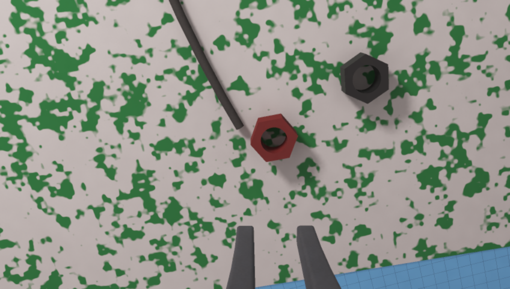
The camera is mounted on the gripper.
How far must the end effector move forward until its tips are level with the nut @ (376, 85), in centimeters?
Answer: 11.4 centimeters
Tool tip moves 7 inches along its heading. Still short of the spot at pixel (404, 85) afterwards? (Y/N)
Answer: N
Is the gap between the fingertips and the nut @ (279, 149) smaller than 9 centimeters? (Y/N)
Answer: N
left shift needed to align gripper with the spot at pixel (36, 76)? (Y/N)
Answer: Y
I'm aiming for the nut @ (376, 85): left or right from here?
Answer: right
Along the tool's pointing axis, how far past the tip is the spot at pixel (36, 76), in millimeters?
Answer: 125 millimeters
